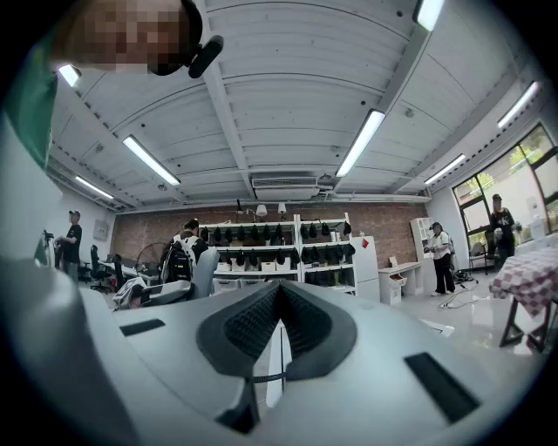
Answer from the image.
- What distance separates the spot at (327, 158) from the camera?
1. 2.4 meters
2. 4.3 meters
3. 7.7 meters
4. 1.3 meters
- 1. 2.4 meters
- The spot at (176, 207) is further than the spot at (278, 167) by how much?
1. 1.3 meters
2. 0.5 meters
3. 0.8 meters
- 3. 0.8 meters
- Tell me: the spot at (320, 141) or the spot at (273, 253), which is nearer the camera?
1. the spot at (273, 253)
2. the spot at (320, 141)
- 2. the spot at (320, 141)
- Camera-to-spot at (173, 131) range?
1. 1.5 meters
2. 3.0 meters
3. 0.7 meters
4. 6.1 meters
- 1. 1.5 meters
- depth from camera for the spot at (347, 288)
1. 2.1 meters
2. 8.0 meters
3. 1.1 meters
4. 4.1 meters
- 1. 2.1 meters
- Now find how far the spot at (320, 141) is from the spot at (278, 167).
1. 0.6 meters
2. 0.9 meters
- 2. 0.9 meters
